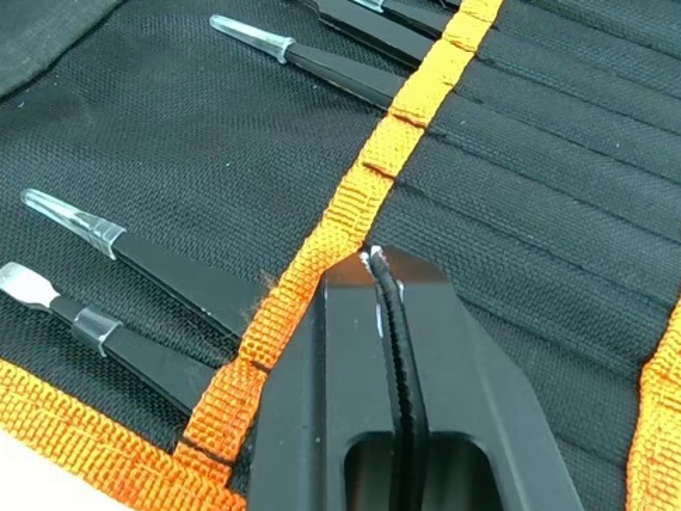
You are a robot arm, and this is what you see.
**Give the depth of the spot at pixel (41, 125) relative to the camera. Use inches.**
Looks like 5.0 inches.

**Give me the depth of the spot at pixel (523, 149). Use inches.**
5.0 inches, roughly.

**Tell me the distance from the viewpoint to the spot at pixel (233, 462). Use inches.**
Depth: 3.7 inches.

**The spot at pixel (396, 267) nearer to the lens than the spot at pixel (275, 25)? Yes or no?**
Yes

**Estimate depth: the spot at pixel (608, 32). Use inches.**
Depth: 5.7 inches.

